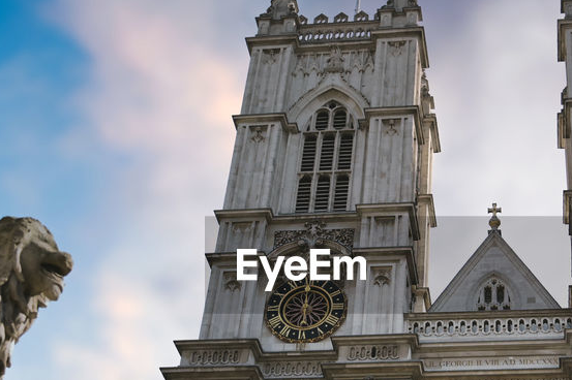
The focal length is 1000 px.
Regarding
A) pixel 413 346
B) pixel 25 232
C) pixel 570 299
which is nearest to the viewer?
pixel 25 232

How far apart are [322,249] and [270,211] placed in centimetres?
193

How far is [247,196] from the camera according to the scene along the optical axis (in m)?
28.5

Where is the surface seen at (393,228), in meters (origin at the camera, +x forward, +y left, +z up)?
(26.61, -2.87, -1.03)

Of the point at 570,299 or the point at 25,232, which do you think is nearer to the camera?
the point at 25,232

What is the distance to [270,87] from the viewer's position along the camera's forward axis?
31.2m

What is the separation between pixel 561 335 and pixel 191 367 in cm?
897

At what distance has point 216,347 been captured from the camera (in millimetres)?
24742

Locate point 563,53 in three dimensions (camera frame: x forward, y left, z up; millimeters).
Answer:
(31966, -8949, 4455)

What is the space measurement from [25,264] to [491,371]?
1930 cm

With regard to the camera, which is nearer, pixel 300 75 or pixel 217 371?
pixel 217 371

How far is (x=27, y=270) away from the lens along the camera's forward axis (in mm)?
5008

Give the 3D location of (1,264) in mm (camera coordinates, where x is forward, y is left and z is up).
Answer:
(4895, 1332, -360)

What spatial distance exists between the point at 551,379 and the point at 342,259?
6562 mm

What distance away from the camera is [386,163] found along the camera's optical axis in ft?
92.8

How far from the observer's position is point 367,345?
2373 cm

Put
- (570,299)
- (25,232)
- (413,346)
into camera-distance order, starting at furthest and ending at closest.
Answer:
1. (570,299)
2. (413,346)
3. (25,232)

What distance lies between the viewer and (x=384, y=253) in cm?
2586

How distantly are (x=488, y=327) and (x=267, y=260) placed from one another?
632cm

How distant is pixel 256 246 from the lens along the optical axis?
27226mm

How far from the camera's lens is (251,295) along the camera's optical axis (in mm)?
26134

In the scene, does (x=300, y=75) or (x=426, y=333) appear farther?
(x=300, y=75)

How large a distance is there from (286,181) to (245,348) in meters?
6.29
